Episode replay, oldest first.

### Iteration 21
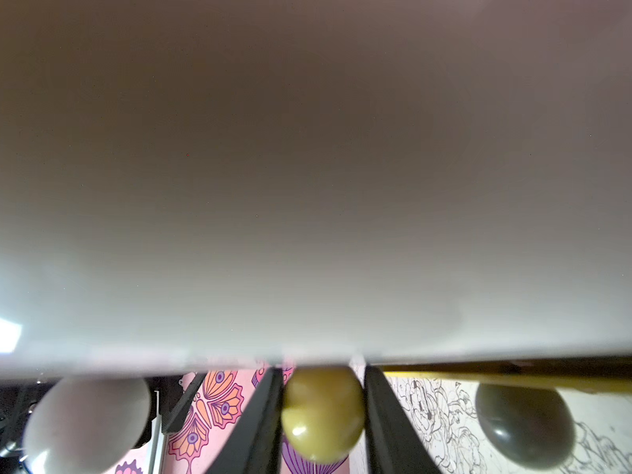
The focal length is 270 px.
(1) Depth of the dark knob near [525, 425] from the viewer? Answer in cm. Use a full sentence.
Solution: Relative to the camera, the dark knob near [525, 425] sits at a depth of 8 cm.
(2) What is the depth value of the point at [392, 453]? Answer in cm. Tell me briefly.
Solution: The point at [392, 453] is at a depth of 6 cm.
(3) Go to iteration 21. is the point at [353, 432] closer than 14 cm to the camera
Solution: yes
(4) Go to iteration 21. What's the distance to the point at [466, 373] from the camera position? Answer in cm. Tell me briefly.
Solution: The depth of the point at [466, 373] is 9 cm.

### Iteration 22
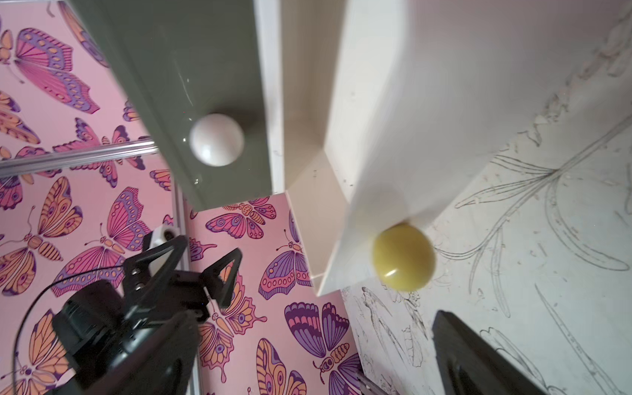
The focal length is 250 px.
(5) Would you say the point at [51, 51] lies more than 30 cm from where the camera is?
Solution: yes
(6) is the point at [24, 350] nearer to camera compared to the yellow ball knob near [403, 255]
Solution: no
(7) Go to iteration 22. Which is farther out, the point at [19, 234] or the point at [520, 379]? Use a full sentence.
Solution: Of the point at [19, 234] and the point at [520, 379], the one with the larger depth is the point at [19, 234].
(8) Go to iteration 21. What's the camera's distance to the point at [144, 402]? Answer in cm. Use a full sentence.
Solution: Measured from the camera, the point at [144, 402] is 9 cm away.
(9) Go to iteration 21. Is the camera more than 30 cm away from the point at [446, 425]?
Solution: no
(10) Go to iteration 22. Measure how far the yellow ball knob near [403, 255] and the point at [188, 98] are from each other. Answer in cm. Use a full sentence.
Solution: Measured point to point, the yellow ball knob near [403, 255] and the point at [188, 98] are 13 cm apart.
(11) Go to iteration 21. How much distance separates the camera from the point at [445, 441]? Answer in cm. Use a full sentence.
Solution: The range from the camera to the point at [445, 441] is 20 cm.
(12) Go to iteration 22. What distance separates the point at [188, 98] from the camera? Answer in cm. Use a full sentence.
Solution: Looking through the camera, the point at [188, 98] is about 13 cm away.
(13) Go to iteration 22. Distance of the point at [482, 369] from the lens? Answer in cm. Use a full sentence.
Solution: The camera sees the point at [482, 369] at a depth of 7 cm.
